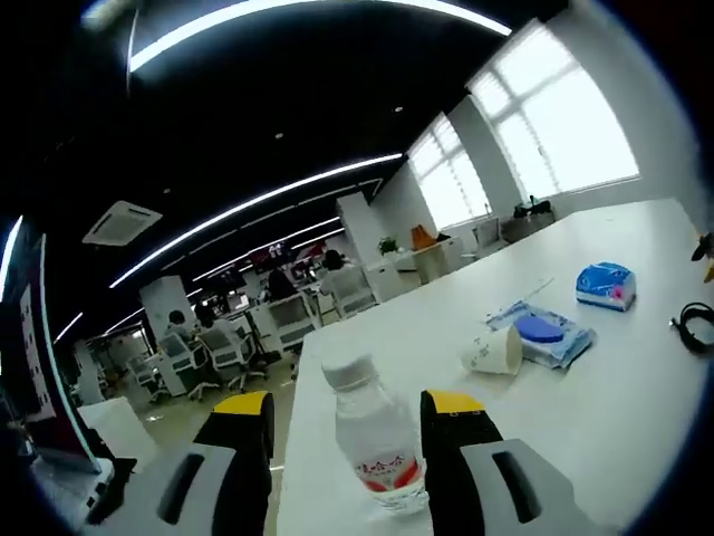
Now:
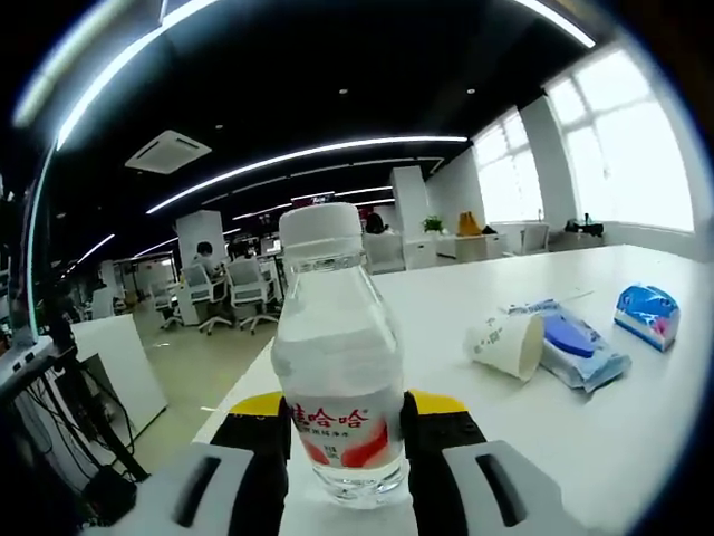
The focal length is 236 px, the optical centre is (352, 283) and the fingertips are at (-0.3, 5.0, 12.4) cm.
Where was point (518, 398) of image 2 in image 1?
[513, 389]
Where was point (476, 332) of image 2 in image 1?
[469, 351]
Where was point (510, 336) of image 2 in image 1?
[495, 347]
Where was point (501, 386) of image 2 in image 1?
[499, 384]
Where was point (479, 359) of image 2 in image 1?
[476, 369]
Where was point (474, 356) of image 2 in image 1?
[472, 368]
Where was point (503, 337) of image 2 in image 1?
[491, 350]
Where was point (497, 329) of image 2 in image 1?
[484, 346]
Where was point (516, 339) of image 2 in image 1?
[502, 348]
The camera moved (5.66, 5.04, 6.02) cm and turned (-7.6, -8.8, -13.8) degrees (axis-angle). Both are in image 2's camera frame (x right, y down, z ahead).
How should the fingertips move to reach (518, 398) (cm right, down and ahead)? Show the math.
Match in image 1: (513, 389)
Lens distortion: too large to triangulate
Depth by eye ≈ 17.6 cm
Right of the camera ≈ 16.9 cm
Down from the camera ≈ 11.7 cm
From the fingertips = (right, down, depth) - fingertips = (16.9, 11.7, 17.6) - (-0.3, 5.0, 12.4) = (17.2, 6.7, 5.2) cm
If I closed now, would that point be between the fingertips? no
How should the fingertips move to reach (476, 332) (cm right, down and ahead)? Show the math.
Match in image 1: (469, 351)
Lens distortion: too large to triangulate
Depth by eye ≈ 24.0 cm
Right of the camera ≈ 14.3 cm
Down from the camera ≈ 5.6 cm
From the fingertips = (right, down, depth) - fingertips = (14.3, 5.6, 24.0) - (-0.3, 5.0, 12.4) = (14.6, 0.6, 11.6) cm
If I closed now, would that point be between the fingertips? no
